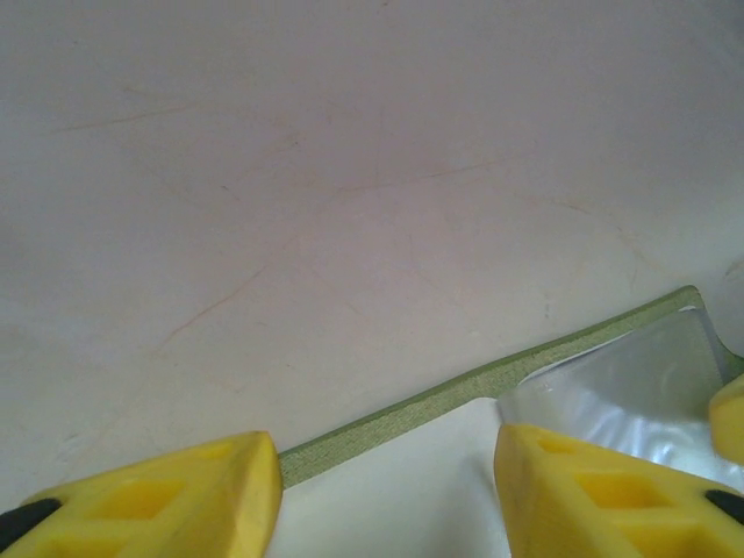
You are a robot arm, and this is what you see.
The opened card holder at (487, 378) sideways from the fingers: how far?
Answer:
2.6cm to the right
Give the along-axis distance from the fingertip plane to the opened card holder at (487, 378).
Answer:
1.9cm
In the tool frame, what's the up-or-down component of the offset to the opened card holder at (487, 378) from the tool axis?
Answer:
0.3cm up
